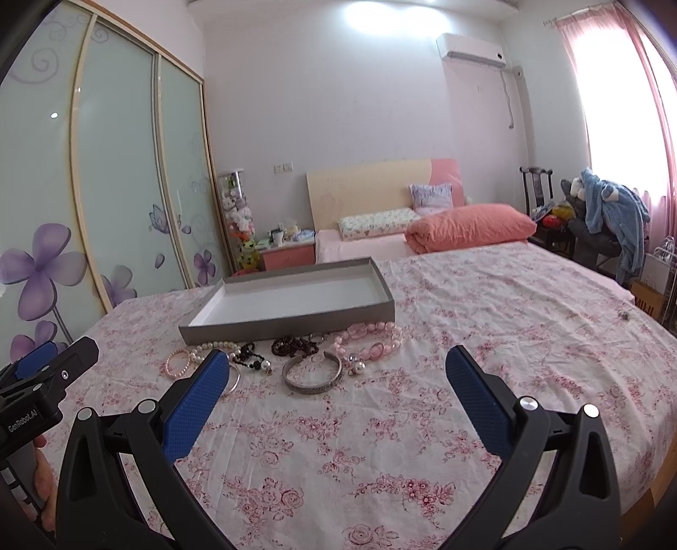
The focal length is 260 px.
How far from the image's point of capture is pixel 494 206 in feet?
4.35

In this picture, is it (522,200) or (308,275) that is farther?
(522,200)

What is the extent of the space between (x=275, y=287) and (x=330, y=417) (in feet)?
1.15

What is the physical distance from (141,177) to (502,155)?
130.66 inches

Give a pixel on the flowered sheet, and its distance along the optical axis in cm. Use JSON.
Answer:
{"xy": [486, 317], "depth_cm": 31.8}

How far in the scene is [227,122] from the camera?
2.03 meters

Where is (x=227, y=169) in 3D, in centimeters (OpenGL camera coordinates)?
(-105.0, 100.8, -219.2)

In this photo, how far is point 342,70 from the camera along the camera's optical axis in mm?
1941

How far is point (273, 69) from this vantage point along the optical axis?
6.181 ft

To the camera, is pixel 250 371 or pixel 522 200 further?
pixel 522 200

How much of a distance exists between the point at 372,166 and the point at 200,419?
2423mm

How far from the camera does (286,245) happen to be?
212.1 cm

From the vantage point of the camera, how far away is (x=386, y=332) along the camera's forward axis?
13.12 inches

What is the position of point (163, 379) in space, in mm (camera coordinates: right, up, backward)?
(-236, -142, -276)

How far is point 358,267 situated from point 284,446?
0.39 metres

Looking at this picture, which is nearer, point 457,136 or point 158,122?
point 158,122

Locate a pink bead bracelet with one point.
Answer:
(372, 340)

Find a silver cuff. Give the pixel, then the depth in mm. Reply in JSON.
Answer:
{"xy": [312, 374], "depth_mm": 276}

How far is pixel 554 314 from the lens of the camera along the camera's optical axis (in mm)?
279

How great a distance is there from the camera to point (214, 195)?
86.47 inches
